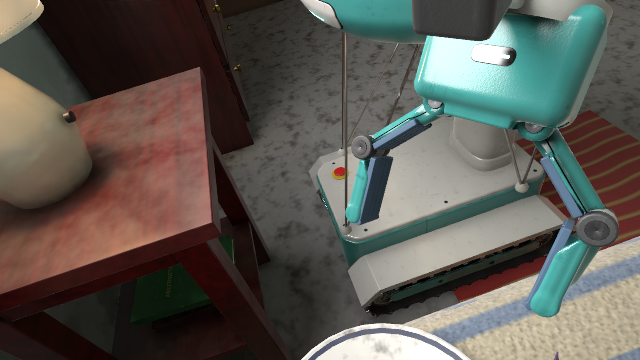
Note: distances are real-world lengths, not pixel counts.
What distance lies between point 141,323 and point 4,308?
0.343 meters

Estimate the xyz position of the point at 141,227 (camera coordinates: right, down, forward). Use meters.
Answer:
(-0.225, 0.060, 0.468)

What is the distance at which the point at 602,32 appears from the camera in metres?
0.146

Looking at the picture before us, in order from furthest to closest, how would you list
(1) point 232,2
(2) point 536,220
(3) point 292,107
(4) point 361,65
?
(1) point 232,2
(4) point 361,65
(3) point 292,107
(2) point 536,220

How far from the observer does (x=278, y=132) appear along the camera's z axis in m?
1.589

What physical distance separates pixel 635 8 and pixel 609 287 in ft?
6.629

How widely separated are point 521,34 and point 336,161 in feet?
2.963

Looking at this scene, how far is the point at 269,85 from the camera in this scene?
74.46 inches

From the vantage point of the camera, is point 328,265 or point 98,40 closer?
point 328,265

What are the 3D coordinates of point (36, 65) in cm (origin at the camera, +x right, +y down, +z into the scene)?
(-78.1, -31.5, 102.2)

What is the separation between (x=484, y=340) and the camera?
37.5 centimetres

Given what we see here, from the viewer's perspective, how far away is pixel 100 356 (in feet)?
2.262

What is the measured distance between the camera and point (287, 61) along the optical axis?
2.042m

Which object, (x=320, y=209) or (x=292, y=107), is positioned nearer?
(x=320, y=209)

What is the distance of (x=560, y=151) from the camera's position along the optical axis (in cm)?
17.0

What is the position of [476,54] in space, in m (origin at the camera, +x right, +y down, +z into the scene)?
(0.071, -0.057, 0.168)

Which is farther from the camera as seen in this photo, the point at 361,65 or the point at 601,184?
the point at 361,65

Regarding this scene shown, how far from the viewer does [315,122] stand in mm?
1589

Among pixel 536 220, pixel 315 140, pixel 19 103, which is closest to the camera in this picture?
pixel 19 103

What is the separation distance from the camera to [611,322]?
0.364 meters

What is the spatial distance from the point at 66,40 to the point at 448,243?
1.245 meters

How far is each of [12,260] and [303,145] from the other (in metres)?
1.100

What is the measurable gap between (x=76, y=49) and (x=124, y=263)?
1005 millimetres
